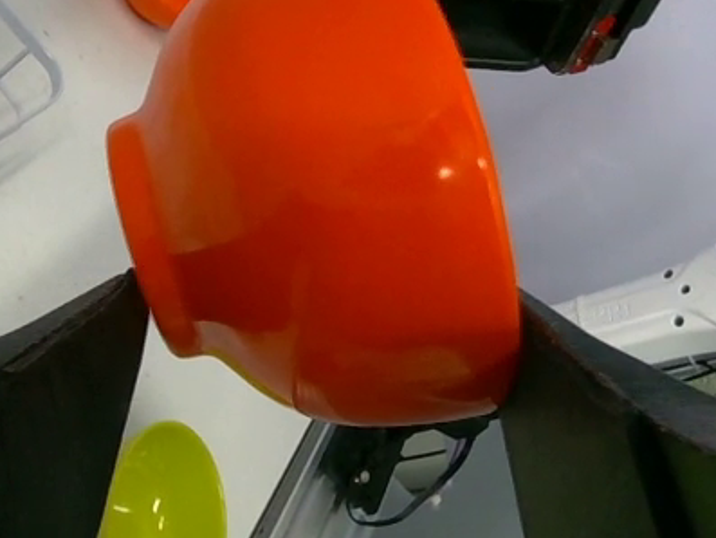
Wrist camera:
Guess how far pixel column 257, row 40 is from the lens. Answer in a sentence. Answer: From the viewpoint of this photo, pixel column 257, row 40 is 0.112 metres away.
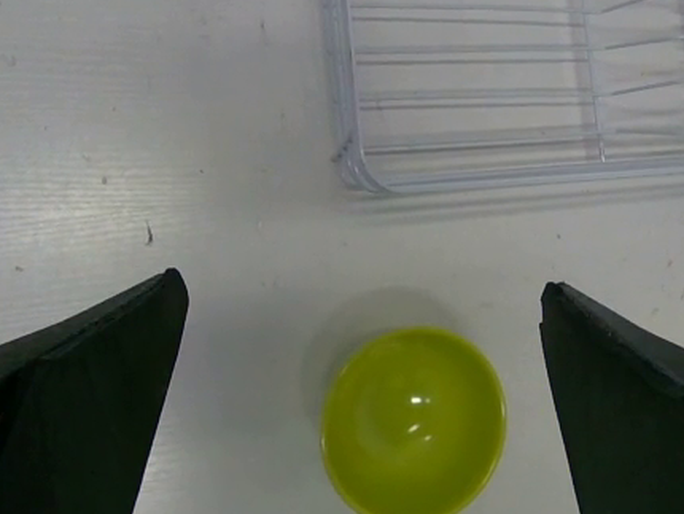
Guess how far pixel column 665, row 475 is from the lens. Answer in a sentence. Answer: From the viewpoint of this photo, pixel column 665, row 475 is 0.081 metres away.
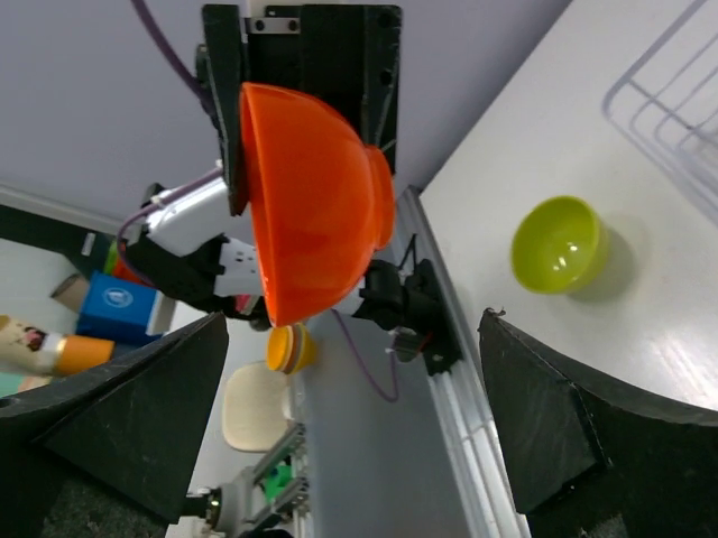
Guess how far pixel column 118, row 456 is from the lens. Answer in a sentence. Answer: From the viewpoint of this photo, pixel column 118, row 456 is 0.085 metres away.
